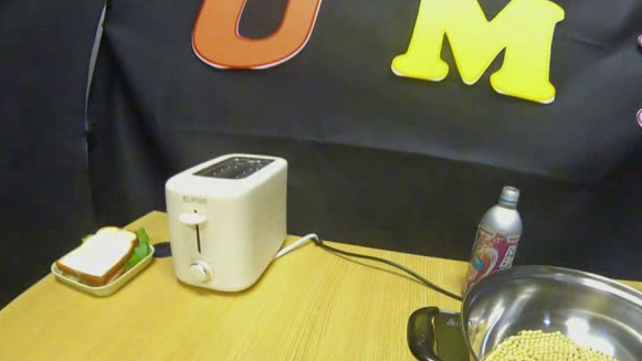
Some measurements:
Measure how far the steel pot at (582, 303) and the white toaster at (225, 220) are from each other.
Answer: 41.3cm.
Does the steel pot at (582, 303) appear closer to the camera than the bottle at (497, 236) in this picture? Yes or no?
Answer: Yes.
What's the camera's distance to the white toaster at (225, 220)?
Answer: 41.6cm.
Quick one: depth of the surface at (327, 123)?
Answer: 72.6cm.
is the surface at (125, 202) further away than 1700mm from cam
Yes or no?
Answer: No.
